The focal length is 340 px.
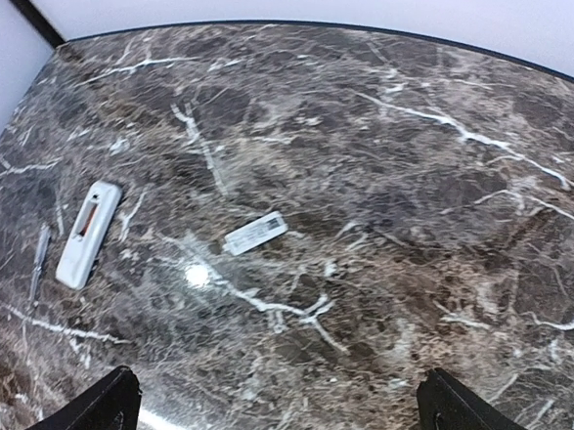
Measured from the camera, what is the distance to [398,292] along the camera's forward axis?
28.2 centimetres

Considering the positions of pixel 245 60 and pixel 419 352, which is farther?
pixel 245 60

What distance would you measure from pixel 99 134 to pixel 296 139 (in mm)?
296

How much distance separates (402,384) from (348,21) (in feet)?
1.538

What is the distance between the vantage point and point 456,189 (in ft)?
1.000

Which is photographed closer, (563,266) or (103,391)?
(103,391)

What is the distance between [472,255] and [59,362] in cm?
47.2

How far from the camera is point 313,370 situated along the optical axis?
270mm

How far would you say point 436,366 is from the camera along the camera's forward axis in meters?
0.251

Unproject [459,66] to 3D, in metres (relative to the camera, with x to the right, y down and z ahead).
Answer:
(0.218, -0.187, 0.358)

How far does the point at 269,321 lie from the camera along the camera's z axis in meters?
0.294

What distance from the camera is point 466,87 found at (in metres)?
0.345

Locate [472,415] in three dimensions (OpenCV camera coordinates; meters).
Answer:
(0.046, 0.049, 0.063)

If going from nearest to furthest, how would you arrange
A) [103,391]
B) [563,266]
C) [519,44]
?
[103,391] → [563,266] → [519,44]

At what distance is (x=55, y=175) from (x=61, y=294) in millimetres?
190

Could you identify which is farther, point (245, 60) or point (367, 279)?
point (245, 60)

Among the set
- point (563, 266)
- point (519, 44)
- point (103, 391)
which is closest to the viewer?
point (103, 391)

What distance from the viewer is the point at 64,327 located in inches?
12.92

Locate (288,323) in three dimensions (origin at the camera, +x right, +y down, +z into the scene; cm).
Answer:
(0.2, 9.8, 29.0)

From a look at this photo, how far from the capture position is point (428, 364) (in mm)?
253

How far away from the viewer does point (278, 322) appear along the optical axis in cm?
29.1

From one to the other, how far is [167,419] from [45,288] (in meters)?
0.240

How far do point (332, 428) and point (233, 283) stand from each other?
0.536 ft
